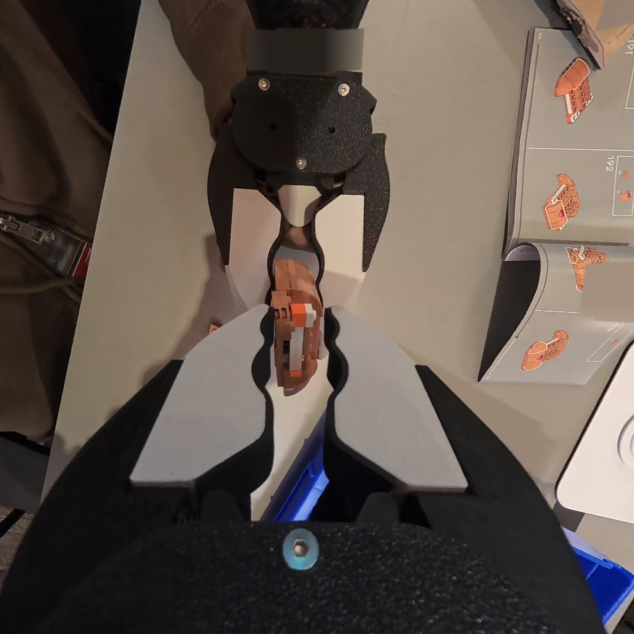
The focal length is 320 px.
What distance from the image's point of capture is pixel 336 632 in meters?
0.040

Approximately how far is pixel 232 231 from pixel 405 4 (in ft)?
0.873

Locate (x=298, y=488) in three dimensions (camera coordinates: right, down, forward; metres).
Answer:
(-0.019, 0.169, 0.303)

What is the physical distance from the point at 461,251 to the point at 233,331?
28.3 centimetres

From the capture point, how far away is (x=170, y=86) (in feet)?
0.851

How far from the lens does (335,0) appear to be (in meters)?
0.104

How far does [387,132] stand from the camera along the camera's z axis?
0.292 m

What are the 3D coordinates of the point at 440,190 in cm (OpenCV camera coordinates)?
(11.4, -11.8, 30.9)

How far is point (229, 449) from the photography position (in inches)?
2.63

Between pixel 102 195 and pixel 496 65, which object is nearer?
pixel 102 195

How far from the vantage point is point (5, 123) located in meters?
0.185

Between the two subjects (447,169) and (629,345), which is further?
(629,345)

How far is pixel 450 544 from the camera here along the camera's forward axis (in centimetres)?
5.1

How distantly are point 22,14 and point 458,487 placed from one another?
12.82 inches

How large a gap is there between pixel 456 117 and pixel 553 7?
118 mm

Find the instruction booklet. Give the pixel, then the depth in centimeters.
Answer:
[575, 181], 31.9 centimeters

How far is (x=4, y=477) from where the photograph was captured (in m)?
0.367

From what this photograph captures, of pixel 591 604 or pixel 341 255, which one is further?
pixel 341 255
